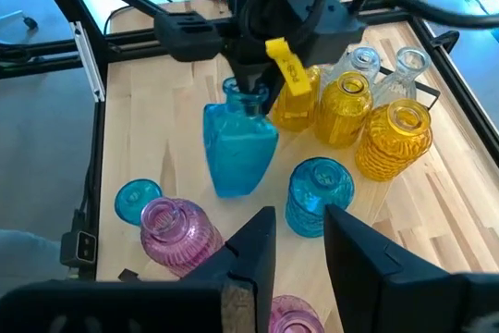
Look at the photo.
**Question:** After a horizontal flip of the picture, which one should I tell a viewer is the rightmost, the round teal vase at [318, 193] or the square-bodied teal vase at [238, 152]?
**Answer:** the square-bodied teal vase

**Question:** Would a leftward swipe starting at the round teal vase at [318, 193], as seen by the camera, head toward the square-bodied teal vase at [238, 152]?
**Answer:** yes

